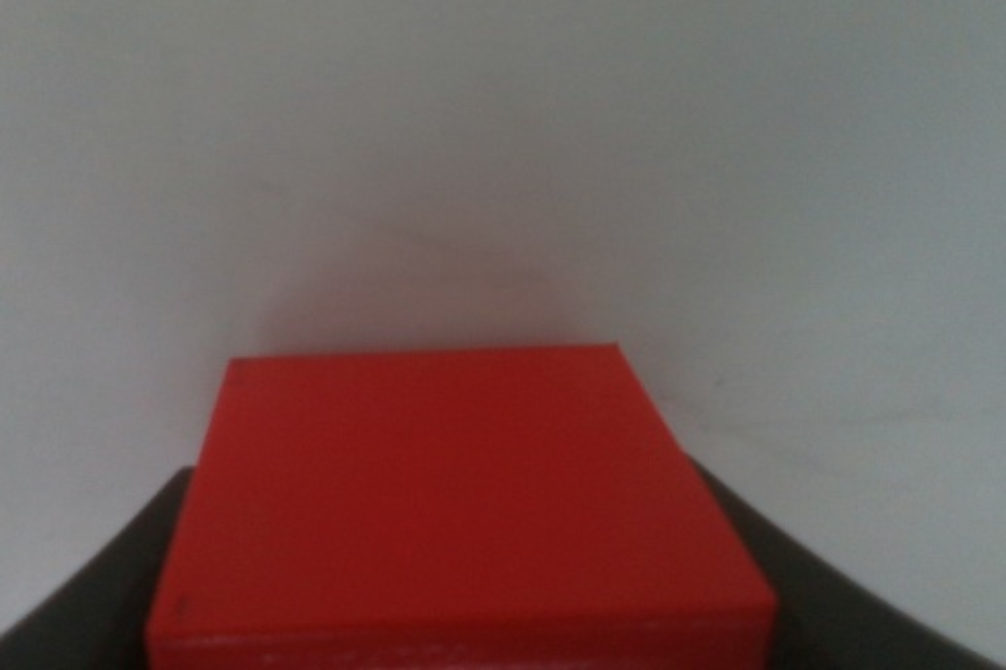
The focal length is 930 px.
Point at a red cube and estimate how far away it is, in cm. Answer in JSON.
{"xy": [450, 516], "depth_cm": 9.2}
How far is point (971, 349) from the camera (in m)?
0.13
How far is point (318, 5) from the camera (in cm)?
10.4
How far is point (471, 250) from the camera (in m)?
0.12
